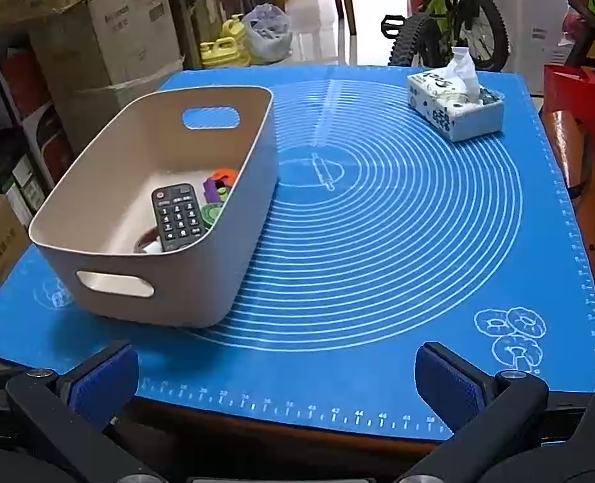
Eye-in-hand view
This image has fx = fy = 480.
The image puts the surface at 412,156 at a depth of 628 mm.
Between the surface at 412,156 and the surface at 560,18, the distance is 1216 mm.
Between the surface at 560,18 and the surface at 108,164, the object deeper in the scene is the surface at 560,18.
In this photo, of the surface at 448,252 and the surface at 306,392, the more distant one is the surface at 448,252.
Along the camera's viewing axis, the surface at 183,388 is 409 mm out.
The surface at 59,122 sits 1327 mm from the camera.
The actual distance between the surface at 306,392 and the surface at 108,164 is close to 363 mm.
